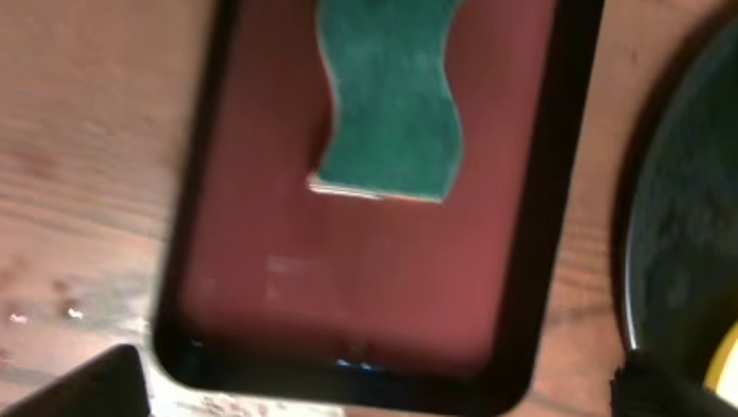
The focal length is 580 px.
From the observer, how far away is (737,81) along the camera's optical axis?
13.47 inches

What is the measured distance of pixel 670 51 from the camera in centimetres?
33.8

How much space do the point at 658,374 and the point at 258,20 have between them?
0.26 m

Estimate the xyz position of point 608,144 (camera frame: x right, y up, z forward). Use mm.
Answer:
(141, 38, 336)

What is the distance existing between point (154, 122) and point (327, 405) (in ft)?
0.56

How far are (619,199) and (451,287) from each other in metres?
0.12

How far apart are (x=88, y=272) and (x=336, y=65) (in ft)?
0.52

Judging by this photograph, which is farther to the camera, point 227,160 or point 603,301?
point 603,301

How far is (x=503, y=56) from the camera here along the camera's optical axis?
0.32 metres

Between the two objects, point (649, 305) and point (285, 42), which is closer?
point (285, 42)

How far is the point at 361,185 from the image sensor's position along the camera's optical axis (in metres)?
0.28

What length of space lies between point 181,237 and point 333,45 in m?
0.12

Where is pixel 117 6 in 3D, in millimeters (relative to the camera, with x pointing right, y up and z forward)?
(-123, 99, 279)

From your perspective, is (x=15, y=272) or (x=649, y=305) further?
(x=649, y=305)

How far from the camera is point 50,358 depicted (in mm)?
290

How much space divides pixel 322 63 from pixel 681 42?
0.22 meters

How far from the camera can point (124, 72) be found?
28.3 cm

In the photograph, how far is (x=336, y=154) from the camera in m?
0.28

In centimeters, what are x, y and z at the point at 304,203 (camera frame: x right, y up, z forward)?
(-3.3, 0.3, 30.5)

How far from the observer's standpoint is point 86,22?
277 millimetres

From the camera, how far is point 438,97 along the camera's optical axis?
28.4cm
